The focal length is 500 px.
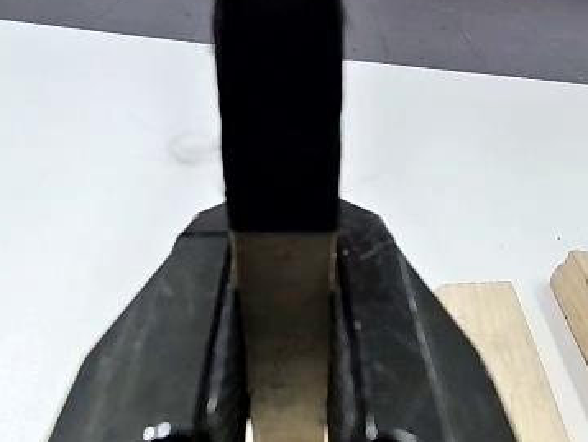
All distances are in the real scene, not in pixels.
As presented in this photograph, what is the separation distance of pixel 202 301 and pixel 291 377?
0.066 feet

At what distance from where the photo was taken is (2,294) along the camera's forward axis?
243 mm

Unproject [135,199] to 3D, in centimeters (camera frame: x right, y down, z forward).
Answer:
(-9.7, -1.3, 30.4)

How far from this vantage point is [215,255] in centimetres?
7.2

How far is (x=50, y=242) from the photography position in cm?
27.1

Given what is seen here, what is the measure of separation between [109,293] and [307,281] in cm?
20.6

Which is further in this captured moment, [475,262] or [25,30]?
[25,30]

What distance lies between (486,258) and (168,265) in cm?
25.6

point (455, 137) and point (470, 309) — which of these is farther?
point (455, 137)

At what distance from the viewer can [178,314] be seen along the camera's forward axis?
0.211ft

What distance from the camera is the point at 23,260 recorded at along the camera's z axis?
10.26 inches

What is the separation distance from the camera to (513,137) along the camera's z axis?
0.397 meters

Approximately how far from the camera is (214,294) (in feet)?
0.220

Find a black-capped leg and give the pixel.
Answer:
(281, 63)

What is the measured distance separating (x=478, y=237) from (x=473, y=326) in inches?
3.91

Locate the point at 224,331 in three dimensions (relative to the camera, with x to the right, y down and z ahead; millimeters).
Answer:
(-9, 14, 64)

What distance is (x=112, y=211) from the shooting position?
29.5 cm

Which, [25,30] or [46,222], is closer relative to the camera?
[46,222]
